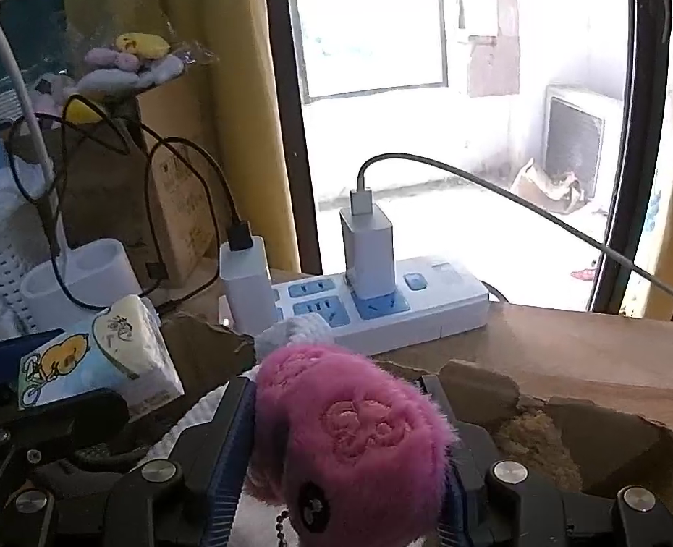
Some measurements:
Any idea how far the surface at [103, 37] is from the surface at [336, 68]? Spell it out. One hundred sixty-six centimetres
Guess how far the surface at [336, 68] is from the lens. Spell it out. One hundred eighty-three centimetres
Say the depth of the surface at [65, 294]. Spell it out. Twenty-eight centimetres
